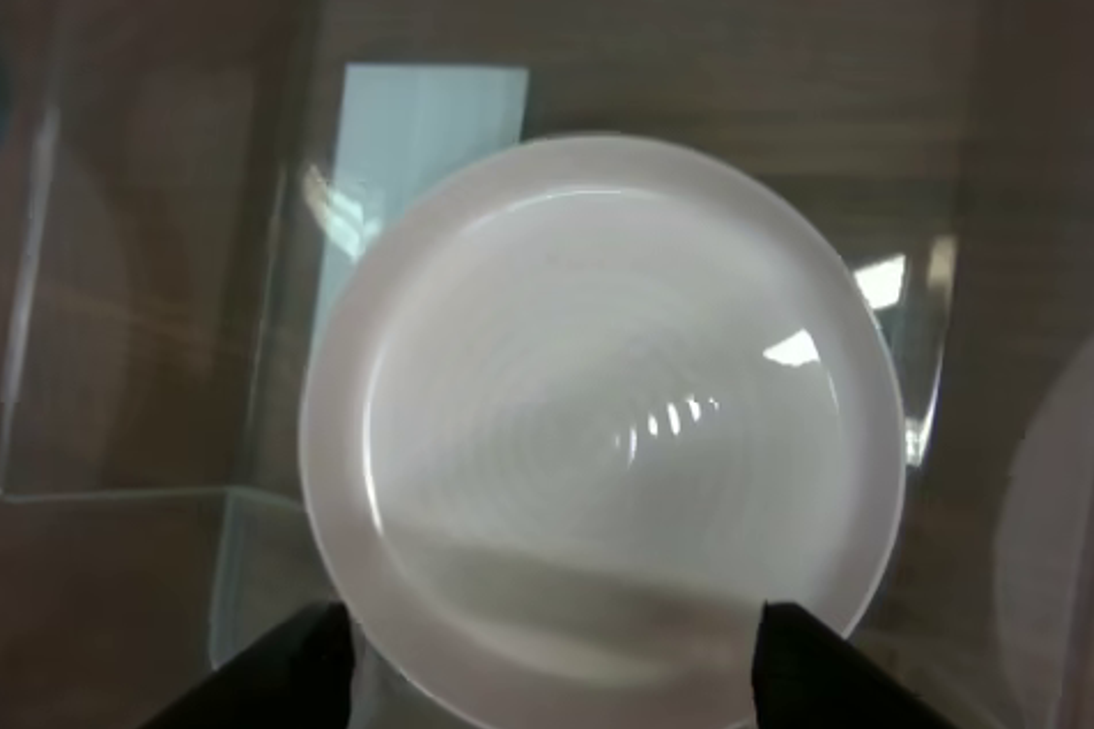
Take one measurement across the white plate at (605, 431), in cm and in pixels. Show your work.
Actual span: about 18.7 cm
Edge pixels: (374, 646), (825, 247)
Span in the image = sqrt((825 - 374)^2 + (646 - 247)^2) = 602 px
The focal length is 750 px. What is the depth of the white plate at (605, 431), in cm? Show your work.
Distance from the camera = focal length * actual span / span in the image = 750 * 18.7 / 602 = 23.3 cm
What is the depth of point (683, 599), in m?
0.233
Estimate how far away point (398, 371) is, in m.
0.261
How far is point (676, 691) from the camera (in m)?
0.228
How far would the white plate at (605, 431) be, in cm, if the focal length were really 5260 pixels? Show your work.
Distance from the camera = focal length * actual span / span in the image = 5260 * 18.7 / 602 = 163.4 cm
